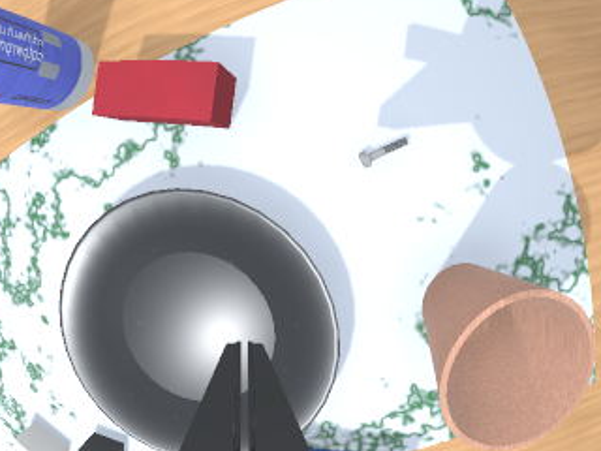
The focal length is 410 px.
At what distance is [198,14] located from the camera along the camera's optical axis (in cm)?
23.4

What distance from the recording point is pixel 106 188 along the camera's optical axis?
253 millimetres

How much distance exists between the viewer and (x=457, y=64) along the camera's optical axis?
0.23 meters

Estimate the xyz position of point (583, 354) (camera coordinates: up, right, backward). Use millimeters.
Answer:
(-53, 131, -150)

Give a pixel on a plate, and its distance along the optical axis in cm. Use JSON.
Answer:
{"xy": [183, 309], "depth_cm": 25.6}

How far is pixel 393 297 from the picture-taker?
0.813 feet

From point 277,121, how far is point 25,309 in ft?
0.81

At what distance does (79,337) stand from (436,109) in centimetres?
27.9

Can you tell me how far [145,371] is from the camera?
0.27 meters

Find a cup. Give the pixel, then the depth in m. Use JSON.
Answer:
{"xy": [506, 356], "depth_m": 0.210}

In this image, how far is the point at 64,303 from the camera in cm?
24.2

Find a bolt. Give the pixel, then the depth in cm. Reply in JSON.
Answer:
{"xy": [382, 151], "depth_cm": 23.0}

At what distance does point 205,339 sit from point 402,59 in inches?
8.55

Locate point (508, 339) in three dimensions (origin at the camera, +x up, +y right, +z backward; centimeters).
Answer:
(-6.4, 12.6, -21.8)

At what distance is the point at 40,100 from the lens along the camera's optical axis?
8.35 inches

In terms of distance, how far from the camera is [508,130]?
0.750 feet

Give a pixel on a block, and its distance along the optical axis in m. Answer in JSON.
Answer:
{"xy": [166, 93], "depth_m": 0.201}
